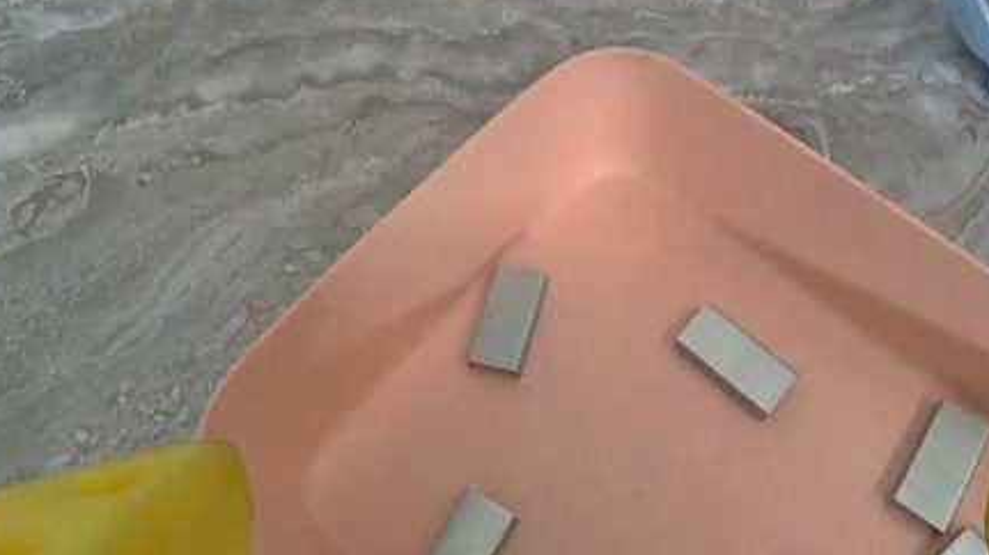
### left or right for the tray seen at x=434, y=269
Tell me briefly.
I'd say left.

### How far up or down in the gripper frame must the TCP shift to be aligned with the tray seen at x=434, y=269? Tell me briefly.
It's 4.1 cm down.

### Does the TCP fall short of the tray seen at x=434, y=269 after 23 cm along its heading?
No.

